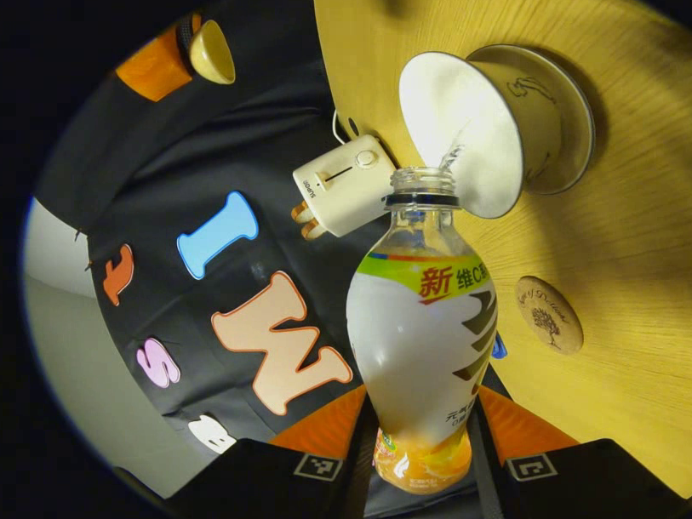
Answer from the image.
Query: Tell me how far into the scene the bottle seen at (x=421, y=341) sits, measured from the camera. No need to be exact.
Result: 77 millimetres
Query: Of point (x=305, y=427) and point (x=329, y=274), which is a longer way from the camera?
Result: point (x=329, y=274)
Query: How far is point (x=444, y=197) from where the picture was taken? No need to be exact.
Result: 87 millimetres
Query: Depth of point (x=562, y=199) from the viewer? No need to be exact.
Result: 109 millimetres
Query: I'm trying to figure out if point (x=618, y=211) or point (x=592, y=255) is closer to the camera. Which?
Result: point (x=618, y=211)
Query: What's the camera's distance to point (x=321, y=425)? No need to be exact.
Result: 93 millimetres
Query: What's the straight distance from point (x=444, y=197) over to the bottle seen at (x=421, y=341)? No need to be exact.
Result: 55 millimetres
